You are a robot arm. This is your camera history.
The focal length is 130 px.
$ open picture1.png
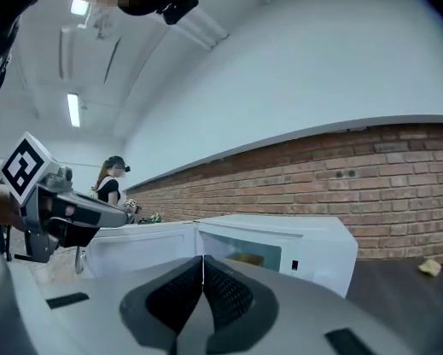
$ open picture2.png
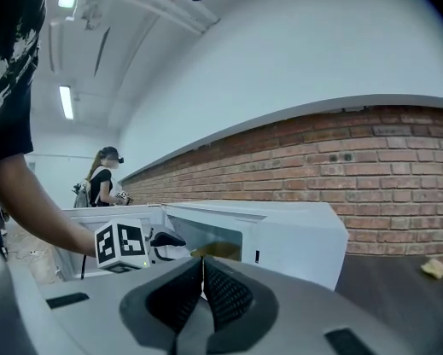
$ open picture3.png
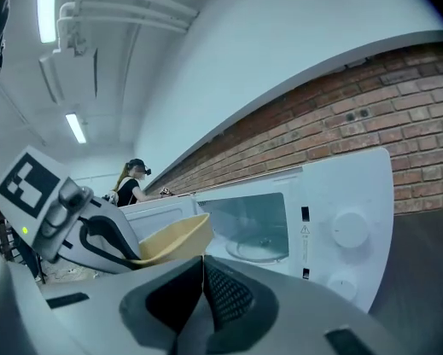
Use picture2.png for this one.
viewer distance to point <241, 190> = 0.800 m
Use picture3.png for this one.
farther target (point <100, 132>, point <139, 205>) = point <100, 132>
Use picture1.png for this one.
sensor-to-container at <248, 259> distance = 0.442 m
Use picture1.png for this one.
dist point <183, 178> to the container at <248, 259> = 1.114 m
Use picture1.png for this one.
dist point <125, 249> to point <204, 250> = 0.267 m
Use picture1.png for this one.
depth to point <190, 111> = 1.214 m
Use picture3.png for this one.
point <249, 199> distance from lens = 0.548 m
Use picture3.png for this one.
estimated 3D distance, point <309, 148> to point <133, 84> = 2.641 m
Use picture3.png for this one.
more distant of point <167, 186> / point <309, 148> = point <167, 186>
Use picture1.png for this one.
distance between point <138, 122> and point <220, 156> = 2.587 m
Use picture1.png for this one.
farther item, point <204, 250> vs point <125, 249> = point <204, 250>
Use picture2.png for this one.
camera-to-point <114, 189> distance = 3.034 m
